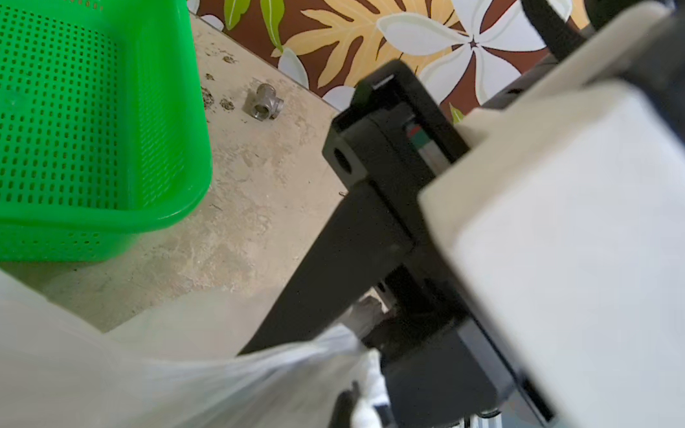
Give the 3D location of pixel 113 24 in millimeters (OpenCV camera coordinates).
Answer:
(-269, -211, 512)

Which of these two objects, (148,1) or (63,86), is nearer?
(63,86)

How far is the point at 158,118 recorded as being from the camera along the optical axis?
41.1 centimetres

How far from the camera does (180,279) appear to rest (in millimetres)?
387

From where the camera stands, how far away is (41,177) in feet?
1.230

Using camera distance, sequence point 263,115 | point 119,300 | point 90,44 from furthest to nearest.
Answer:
point 263,115 → point 90,44 → point 119,300

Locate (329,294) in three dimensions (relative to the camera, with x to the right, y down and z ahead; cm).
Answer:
(-0.3, 1.9, 11.4)

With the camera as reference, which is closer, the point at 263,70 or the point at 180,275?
the point at 180,275

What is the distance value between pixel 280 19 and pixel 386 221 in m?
0.655

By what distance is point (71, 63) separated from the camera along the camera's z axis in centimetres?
45.3

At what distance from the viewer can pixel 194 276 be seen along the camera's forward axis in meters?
0.396

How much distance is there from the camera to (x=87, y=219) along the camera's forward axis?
0.270 meters

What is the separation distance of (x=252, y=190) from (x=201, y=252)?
10.0 cm

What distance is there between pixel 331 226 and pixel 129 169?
0.365 metres

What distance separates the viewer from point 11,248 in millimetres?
305

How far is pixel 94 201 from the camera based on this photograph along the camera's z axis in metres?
0.383

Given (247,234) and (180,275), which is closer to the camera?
(180,275)

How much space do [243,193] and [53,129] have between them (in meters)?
0.178

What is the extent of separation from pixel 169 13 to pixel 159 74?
0.070 meters

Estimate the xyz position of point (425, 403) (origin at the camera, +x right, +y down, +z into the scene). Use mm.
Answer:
(21, 43, 111)

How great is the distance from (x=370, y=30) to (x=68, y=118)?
0.427 meters

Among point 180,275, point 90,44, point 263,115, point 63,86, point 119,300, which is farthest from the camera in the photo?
point 263,115

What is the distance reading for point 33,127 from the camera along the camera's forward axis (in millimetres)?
393
